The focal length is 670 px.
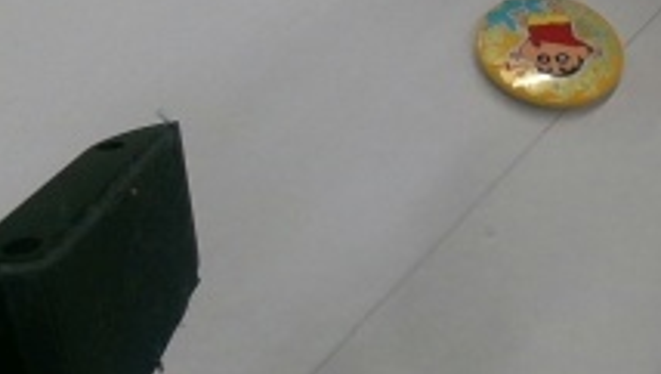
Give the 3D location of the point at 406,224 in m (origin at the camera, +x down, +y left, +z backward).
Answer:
(0.010, -0.020, -0.176)

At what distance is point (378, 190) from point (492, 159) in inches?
1.31

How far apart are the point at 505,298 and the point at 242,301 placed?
0.07 m

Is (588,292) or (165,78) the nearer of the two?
(588,292)

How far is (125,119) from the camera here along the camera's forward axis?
0.649 ft

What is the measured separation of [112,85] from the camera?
20.4 cm

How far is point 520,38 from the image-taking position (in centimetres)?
19.7

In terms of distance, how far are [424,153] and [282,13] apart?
0.07 meters

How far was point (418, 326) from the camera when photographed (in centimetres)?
16.1

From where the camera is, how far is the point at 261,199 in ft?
0.60

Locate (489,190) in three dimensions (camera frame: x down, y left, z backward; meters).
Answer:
(0.001, -0.043, -0.179)

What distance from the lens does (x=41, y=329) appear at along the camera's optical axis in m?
0.07

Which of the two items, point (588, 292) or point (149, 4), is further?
point (149, 4)

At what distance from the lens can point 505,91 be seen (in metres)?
0.20

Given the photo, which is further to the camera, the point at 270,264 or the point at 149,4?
the point at 149,4

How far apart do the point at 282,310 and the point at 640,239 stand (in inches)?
3.73

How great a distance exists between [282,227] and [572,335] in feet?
0.26

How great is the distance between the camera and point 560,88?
0.613 ft

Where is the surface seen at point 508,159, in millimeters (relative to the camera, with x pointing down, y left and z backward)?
(-8, -50, -184)

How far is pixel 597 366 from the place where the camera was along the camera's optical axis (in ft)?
0.50

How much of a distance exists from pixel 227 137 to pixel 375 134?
1.63 inches
